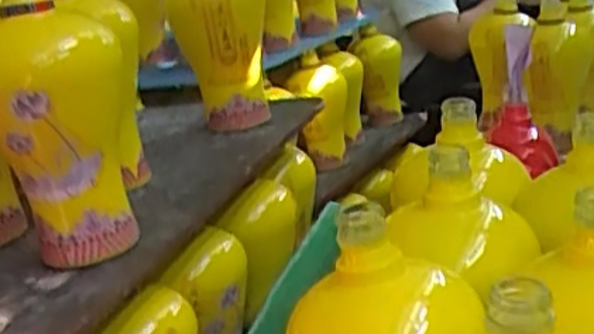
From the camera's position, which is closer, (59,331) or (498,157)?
(59,331)

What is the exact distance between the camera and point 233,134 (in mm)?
836

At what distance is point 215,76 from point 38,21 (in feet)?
0.954

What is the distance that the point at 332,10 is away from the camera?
1265mm

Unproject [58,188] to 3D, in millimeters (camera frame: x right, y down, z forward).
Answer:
(-156, 14, 553)

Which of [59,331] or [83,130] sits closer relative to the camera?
[59,331]

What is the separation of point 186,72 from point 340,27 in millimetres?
265

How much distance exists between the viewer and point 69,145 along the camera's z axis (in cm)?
53.7

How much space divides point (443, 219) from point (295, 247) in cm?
35.8

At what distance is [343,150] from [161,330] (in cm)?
76.1

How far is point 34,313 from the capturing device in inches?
20.46

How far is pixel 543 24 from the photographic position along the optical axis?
97.8 cm

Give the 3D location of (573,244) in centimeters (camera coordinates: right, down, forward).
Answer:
(14.6, 4.1, 43.5)

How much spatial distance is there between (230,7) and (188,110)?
8.25 inches

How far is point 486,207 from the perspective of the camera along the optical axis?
1.664ft

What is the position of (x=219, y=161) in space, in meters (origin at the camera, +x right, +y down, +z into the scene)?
(-0.070, -0.005, 0.750)

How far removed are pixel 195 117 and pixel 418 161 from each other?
370mm

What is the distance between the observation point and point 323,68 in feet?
3.936

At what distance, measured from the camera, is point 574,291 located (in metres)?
0.436

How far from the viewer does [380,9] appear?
1419mm

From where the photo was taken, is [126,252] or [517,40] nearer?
[126,252]

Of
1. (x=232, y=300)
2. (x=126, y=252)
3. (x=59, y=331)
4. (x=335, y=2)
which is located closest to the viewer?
(x=59, y=331)

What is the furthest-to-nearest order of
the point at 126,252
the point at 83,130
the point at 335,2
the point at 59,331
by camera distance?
the point at 335,2 → the point at 126,252 → the point at 83,130 → the point at 59,331
